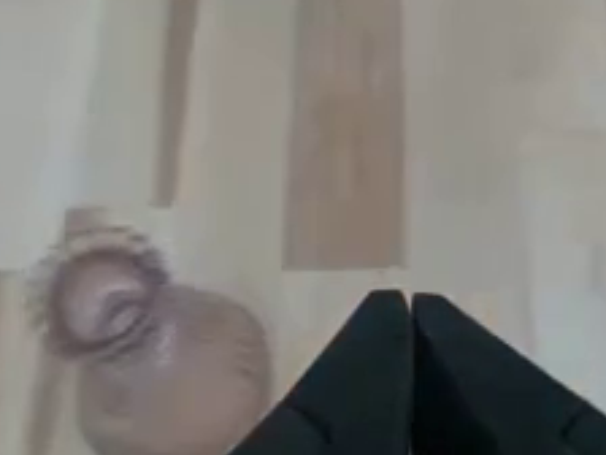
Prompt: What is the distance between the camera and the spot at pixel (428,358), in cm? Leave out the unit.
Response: 9

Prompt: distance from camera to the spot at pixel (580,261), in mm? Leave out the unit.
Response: 315

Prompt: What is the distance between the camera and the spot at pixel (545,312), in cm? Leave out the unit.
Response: 31

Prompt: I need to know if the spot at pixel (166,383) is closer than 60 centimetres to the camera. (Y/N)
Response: Y

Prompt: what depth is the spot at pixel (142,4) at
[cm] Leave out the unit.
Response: 39

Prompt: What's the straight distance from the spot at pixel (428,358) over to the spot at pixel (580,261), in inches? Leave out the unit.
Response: 10

